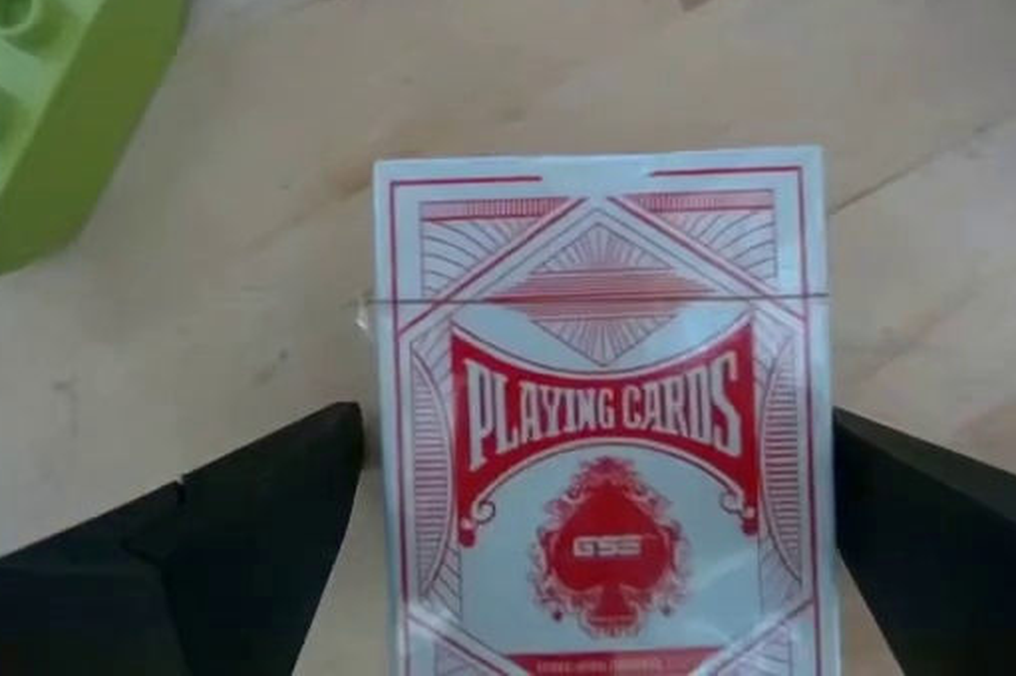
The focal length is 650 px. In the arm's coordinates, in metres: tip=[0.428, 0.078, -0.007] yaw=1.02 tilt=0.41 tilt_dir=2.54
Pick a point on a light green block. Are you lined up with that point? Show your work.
Light green block: at (0, 98)
Spot straight below the gripper: (589, 432)
Error right in the picture ≈ -0.086 m
Error up in the picture ≈ 0.050 m
Picture right, in the arm's axes = (cos(yaw), sin(yaw)) = (cos(1.02), sin(1.02)) = (0.523, 0.852)
Picture up, in the arm's axes = (-sin(yaw), cos(yaw)) = (-0.852, 0.523)
Move = error right × picture right + error up × picture up = -0.086 × (0.523, 0.852) + 0.050 × (-0.852, 0.523) = (-0.088, -0.047) m
Target = tip + move = (0.428, 0.078) + (-0.088, -0.047) = (0.340, 0.031) m
Length of the move = √((-0.088)² + (-0.047)²) = 0.100 m
Lined up (within 0.02 m)? 0.100 ≥ 0.02, so no
